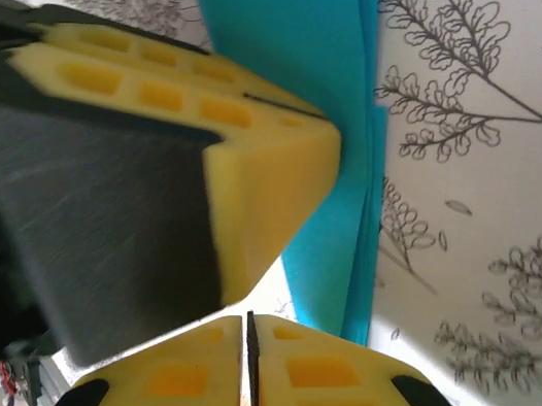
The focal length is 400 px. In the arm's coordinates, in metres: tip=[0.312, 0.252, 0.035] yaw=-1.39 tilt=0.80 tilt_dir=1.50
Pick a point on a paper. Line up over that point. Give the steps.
Paper: pixel (307, 25)
Where the gripper would land: (308, 292)
Gap right in the image ≈ 0.001 m
Gap up in the image ≈ 0.068 m
Image right, in the arm's axes = (cos(yaw), sin(yaw)) = (cos(-1.39), sin(-1.39)) = (0.180, -0.984)
Image up, in the arm's axes = (-sin(yaw), cos(yaw)) = (0.984, 0.180)
Move = gap right × image right + gap up × image up = 0.001 × (0.180, -0.984) + 0.068 × (0.984, 0.180) = (0.067, 0.011) m
Goal = tip + move = (0.312, 0.252) + (0.067, 0.011) = (0.379, 0.263) m
Length of the move = √(0.067² + 0.011²) = 0.068 m
Lined up to begin with (within 0.02 m)? 0.068 ≥ 0.02, so no
